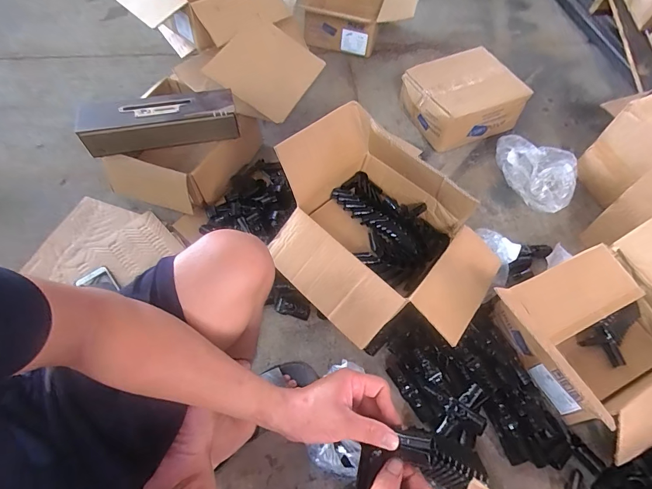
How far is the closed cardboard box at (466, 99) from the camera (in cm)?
118.0
